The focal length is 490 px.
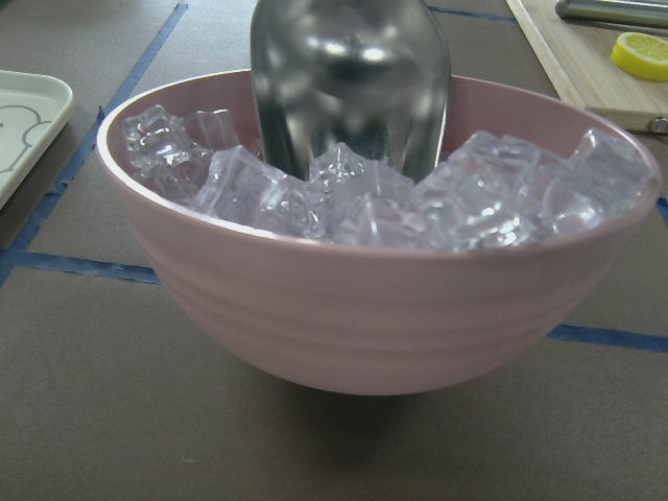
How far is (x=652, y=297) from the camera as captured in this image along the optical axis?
0.926ft

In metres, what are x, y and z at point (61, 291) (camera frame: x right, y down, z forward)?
(-0.138, 0.019, 0.245)

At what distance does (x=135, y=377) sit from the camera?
0.220 metres

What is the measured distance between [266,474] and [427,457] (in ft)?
0.226

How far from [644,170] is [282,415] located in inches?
6.53

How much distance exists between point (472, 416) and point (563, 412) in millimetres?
45

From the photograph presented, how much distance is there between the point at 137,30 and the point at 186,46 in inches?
1.96

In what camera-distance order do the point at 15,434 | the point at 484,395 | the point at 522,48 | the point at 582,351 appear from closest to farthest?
1. the point at 15,434
2. the point at 484,395
3. the point at 582,351
4. the point at 522,48

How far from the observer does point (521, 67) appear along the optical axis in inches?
17.78

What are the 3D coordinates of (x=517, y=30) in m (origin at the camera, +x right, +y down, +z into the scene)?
(0.190, -0.231, 0.503)

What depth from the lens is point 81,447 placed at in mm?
198

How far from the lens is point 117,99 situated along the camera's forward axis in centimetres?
35.5

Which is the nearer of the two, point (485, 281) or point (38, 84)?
point (485, 281)

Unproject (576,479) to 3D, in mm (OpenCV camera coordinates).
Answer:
(105, 98, 210)

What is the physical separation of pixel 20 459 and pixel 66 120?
222 mm

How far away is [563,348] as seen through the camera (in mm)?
253

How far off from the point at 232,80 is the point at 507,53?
0.346 m

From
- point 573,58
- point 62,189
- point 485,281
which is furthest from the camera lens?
point 573,58

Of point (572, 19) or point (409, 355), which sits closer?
point (409, 355)

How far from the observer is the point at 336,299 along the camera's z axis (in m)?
0.116

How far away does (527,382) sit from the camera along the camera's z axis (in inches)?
9.39

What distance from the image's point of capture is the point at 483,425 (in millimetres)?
222

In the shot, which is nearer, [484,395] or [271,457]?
[271,457]
